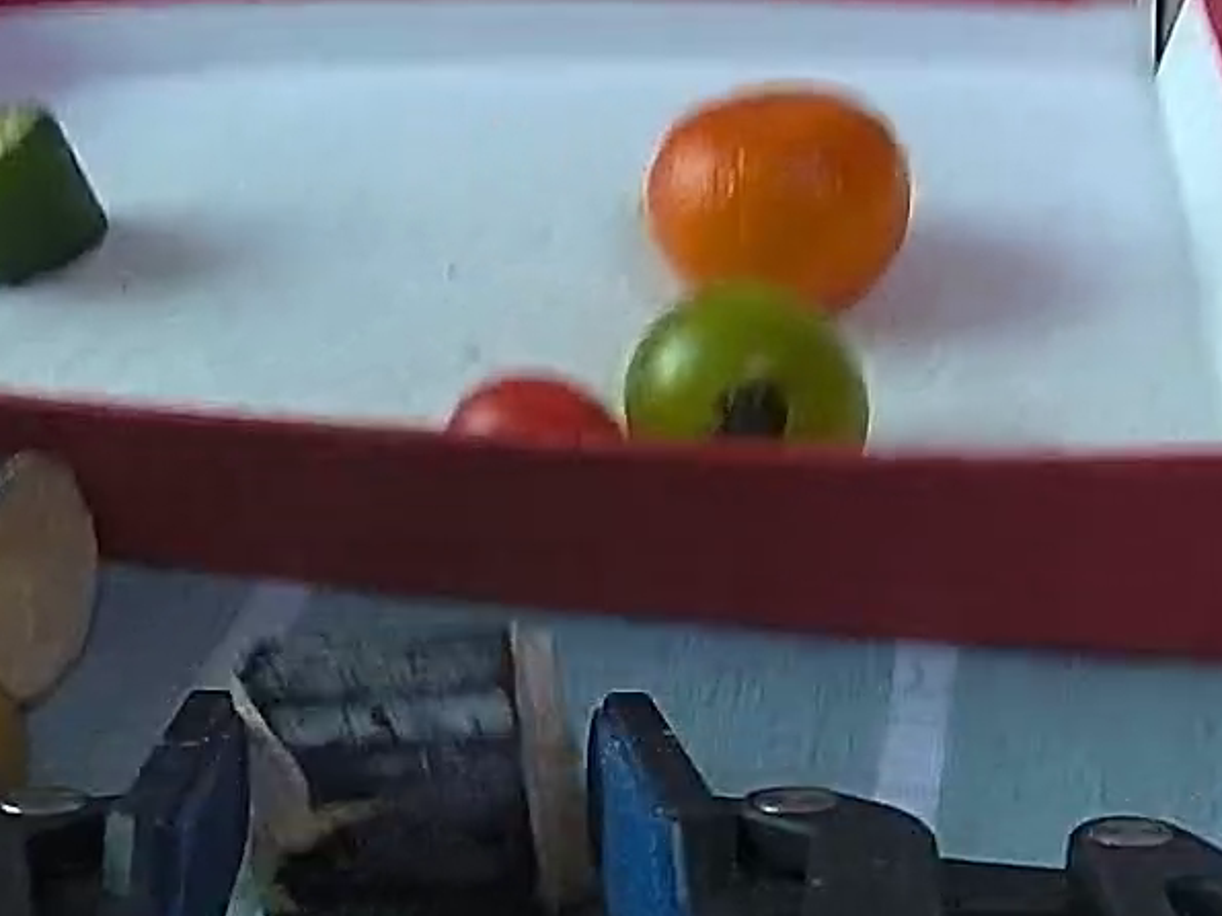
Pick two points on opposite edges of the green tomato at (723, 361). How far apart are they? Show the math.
Real span ≈ 3.1 cm
Edge pixels: (630, 358), (858, 366)
Span in the image = √((858 − 630)² + (366 − 358)²) = 228 px
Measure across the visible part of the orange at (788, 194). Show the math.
Real span ≈ 4.6 cm
Edge pixels: (650, 169), (909, 216)
Span in the image = √((909 − 650)² + (216 − 169)²) = 263 px
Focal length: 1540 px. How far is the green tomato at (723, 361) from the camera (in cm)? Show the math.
Depth = focal length × real span / span in the image = 1540 × 3.1 / 228 = 20.9 cm
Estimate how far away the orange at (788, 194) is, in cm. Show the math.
Depth = focal length × real span / span in the image = 1540 × 4.6 / 263 = 26.9 cm
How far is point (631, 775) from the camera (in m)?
0.113
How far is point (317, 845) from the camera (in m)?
0.131
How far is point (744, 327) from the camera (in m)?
0.204
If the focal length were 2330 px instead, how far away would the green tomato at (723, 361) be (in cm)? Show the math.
Depth = focal length × real span / span in the image = 2330 × 3.1 / 228 = 31.7 cm
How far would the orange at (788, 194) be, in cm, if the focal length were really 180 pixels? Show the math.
Depth = focal length × real span / span in the image = 180 × 4.6 / 263 = 3.1 cm
